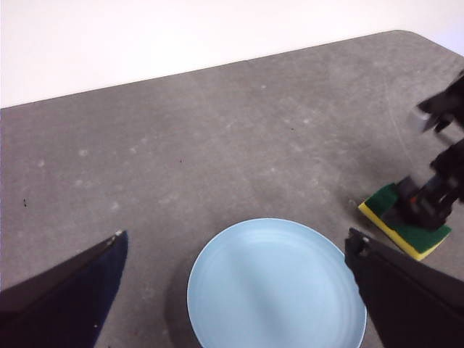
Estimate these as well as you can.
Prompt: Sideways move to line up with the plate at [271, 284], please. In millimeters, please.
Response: 41 to the right

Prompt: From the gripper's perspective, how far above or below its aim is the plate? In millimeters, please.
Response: 196 down

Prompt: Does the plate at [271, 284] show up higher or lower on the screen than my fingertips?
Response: lower

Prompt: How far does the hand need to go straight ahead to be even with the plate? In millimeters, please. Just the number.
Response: 216

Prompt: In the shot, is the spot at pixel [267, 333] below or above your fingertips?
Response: below

